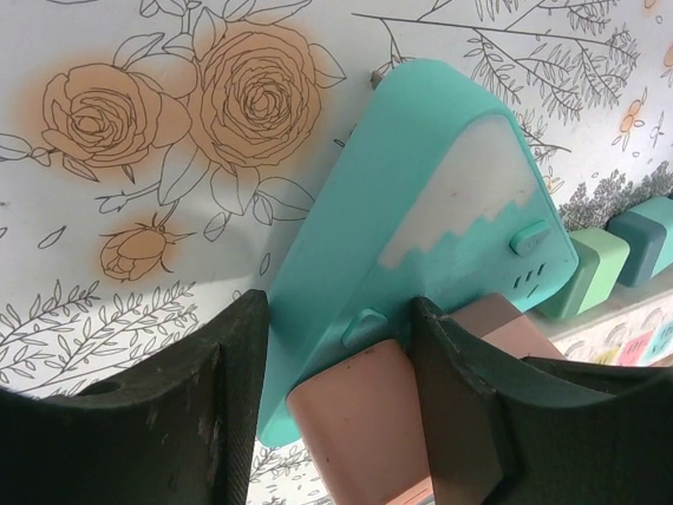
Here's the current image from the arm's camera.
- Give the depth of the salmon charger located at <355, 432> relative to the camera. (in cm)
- 13.3 cm
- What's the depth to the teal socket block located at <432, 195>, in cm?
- 11.6 cm
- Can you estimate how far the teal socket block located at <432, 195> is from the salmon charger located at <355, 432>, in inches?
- 2.8 in
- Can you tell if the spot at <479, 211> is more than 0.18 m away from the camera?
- Nope
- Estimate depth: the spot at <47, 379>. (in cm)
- 14.1 cm
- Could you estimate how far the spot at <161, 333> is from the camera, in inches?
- 6.0 in
